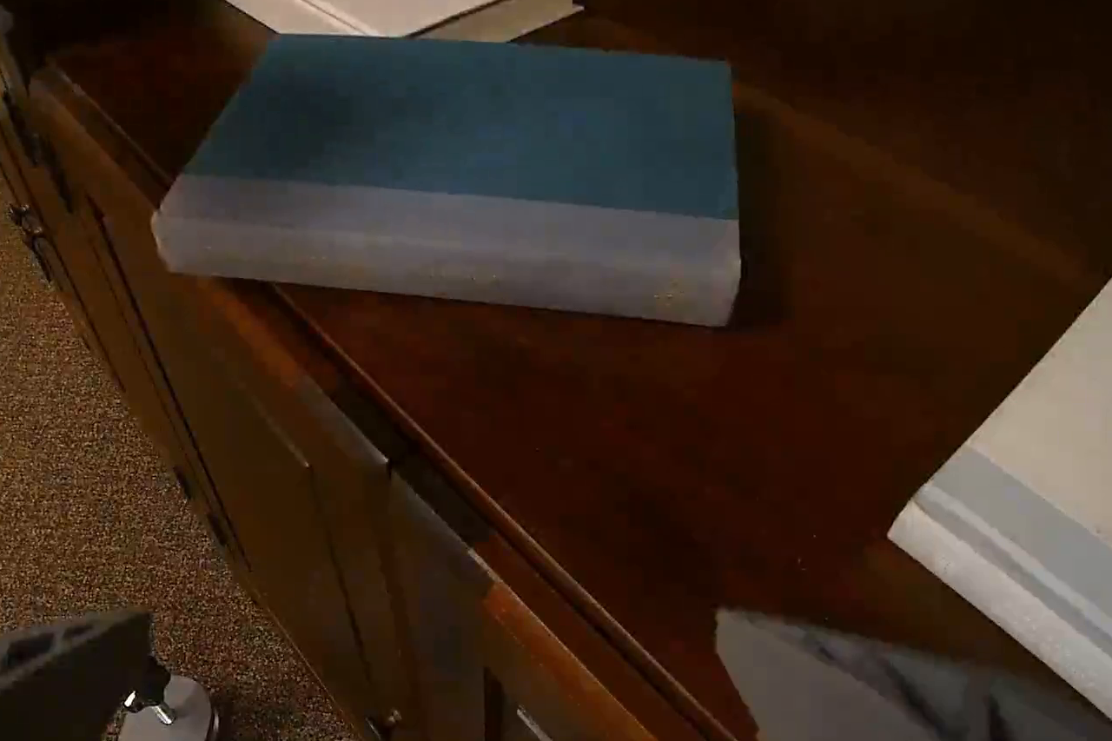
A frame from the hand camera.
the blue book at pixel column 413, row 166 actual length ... 24 cm
